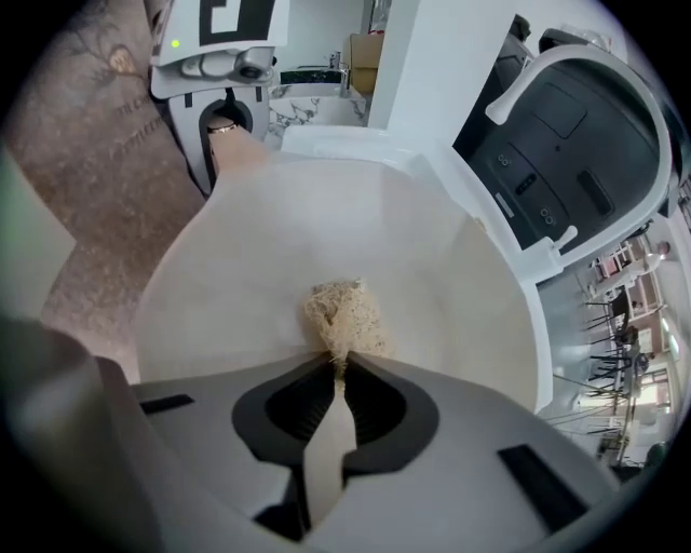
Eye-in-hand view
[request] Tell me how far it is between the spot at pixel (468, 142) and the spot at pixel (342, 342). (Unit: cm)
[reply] 83.8 centimeters
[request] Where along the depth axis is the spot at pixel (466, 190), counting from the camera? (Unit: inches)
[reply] 12.0 inches
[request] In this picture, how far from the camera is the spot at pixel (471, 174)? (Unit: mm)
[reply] 313 millimeters
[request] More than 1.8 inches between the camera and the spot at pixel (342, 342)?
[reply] Yes
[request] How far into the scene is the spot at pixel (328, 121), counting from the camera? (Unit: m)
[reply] 0.535 meters
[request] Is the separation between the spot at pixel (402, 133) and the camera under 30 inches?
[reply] Yes
